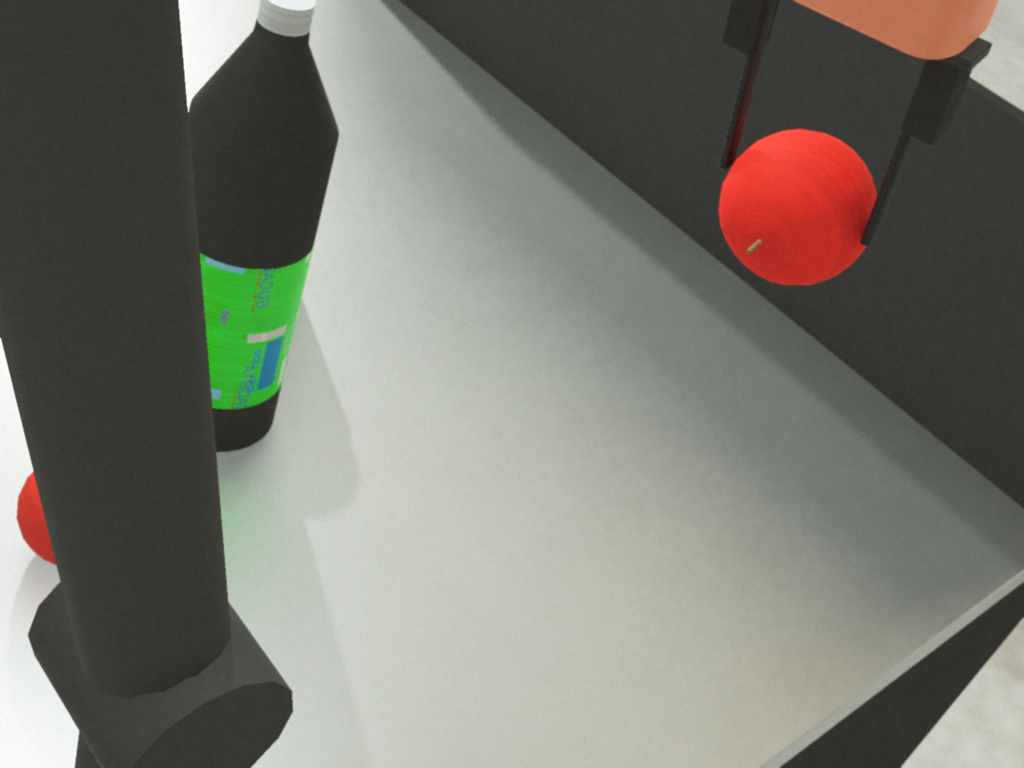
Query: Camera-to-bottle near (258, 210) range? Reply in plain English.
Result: Looking through the camera, the bottle near (258, 210) is about 762 mm away.
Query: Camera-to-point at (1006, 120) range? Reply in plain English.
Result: Looking through the camera, the point at (1006, 120) is about 1022 mm away.
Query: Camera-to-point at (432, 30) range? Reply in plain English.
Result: Looking through the camera, the point at (432, 30) is about 1471 mm away.
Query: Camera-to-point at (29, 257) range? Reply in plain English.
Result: Looking through the camera, the point at (29, 257) is about 333 mm away.
